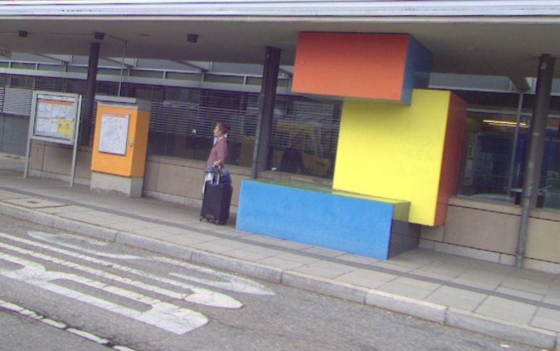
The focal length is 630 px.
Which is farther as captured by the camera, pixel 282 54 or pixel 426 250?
pixel 282 54

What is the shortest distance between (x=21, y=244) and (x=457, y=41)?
6837 millimetres

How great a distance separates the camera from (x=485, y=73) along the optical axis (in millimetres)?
12649

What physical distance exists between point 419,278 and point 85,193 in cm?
735

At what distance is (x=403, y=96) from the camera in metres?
9.54

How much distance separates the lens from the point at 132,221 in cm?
968

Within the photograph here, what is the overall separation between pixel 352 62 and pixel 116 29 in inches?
190

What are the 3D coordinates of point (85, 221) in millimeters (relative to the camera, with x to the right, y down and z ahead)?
(-2940, 678, 9169)

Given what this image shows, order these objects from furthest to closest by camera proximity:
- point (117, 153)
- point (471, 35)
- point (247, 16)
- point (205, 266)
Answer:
point (117, 153)
point (247, 16)
point (471, 35)
point (205, 266)

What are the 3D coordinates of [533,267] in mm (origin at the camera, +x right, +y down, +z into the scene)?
(3843, 1350, 10295)

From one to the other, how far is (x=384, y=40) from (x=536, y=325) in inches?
183

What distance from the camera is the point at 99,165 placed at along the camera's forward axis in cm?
1301

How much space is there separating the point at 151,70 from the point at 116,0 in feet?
22.1

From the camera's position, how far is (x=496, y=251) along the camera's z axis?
10.5 metres

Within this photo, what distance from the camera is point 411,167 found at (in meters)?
10.2

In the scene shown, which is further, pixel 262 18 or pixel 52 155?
pixel 52 155

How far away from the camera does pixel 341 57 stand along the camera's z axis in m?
9.92

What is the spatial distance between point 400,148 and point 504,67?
2888 mm

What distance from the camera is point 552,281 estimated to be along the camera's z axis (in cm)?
940

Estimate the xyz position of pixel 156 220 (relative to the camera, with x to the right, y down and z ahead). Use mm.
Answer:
(-2015, 709, 10004)

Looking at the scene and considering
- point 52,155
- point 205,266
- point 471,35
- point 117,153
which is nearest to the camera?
point 205,266

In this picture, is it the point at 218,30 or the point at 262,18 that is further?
the point at 218,30

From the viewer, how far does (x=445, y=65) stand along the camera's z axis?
40.0ft
